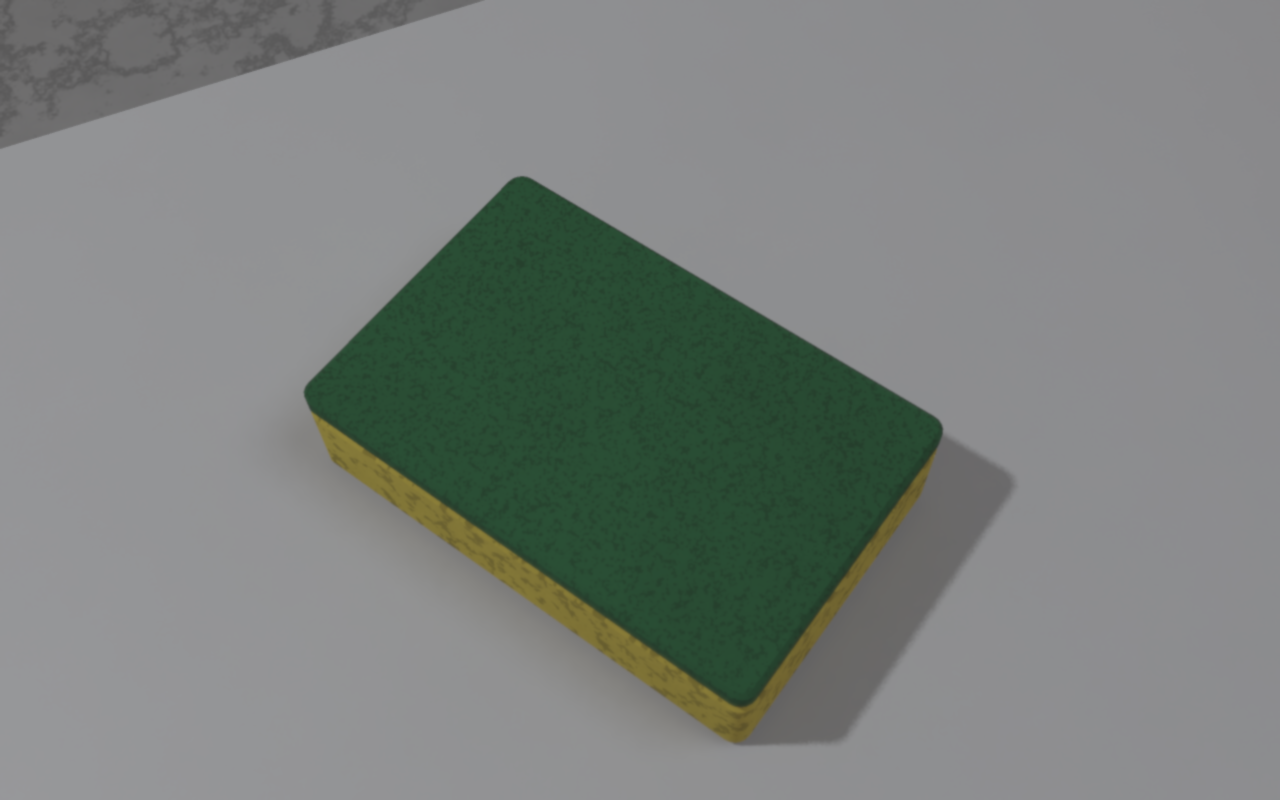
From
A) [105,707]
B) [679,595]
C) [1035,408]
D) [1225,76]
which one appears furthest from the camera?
[1225,76]

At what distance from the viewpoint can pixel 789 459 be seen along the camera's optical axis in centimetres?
27.7

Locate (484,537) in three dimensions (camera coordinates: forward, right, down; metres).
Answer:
(0.278, -0.031, 0.027)

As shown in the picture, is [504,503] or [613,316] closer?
[504,503]

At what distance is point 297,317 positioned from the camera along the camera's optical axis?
0.331 m

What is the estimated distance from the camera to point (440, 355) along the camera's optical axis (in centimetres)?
29.0

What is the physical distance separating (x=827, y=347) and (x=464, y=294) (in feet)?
0.280

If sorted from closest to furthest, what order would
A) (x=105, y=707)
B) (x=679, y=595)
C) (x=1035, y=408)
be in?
(x=679, y=595) < (x=105, y=707) < (x=1035, y=408)

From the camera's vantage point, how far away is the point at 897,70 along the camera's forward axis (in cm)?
36.8

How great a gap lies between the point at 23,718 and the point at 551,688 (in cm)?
10.6

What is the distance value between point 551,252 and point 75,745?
139 millimetres

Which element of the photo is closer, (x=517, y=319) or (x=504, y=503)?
(x=504, y=503)

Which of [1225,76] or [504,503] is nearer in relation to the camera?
[504,503]

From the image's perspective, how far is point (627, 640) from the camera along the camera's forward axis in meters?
0.268

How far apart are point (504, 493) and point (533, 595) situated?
0.025 meters

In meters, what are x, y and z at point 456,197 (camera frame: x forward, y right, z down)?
(0.348, -0.045, -0.050)

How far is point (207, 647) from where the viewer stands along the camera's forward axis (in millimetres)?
289

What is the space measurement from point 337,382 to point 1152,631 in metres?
0.175

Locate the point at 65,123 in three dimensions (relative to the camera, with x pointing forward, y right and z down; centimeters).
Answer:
(125.3, -51.2, -24.7)

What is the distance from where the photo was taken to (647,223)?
34.3 centimetres

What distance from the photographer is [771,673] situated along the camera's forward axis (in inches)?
10.08

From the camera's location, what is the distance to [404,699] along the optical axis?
28.3cm

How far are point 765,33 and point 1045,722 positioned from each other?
0.194m
